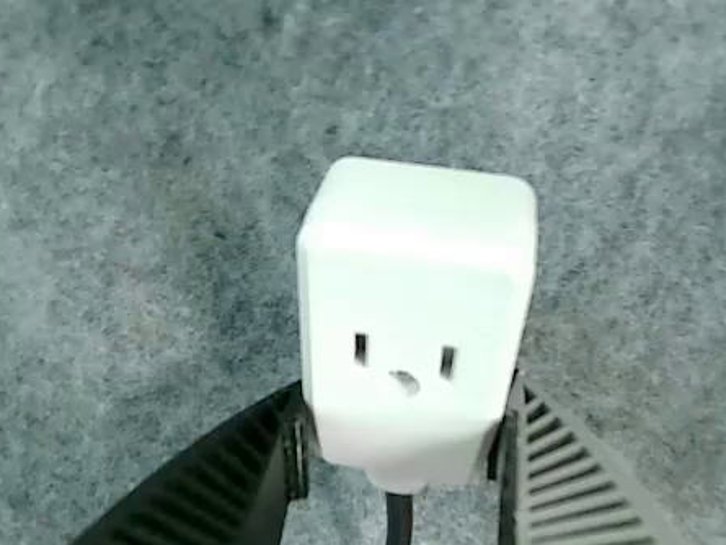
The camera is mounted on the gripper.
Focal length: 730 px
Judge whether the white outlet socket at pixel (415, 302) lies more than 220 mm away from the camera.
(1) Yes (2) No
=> 2
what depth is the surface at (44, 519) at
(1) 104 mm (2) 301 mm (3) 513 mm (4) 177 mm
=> 4
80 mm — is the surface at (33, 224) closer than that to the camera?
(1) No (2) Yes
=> 1
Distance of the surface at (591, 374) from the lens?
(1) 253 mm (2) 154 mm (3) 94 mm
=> 2
